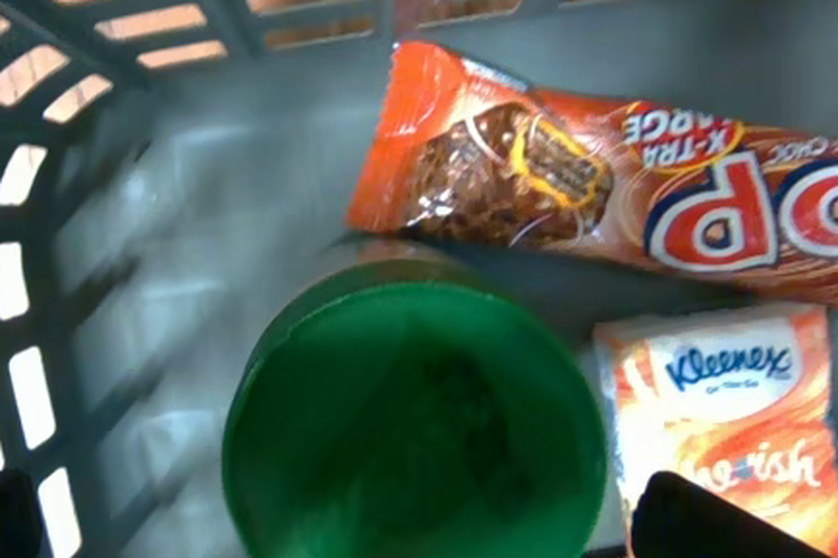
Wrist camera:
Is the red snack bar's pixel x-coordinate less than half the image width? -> No.
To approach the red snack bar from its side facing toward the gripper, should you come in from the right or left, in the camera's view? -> Left.
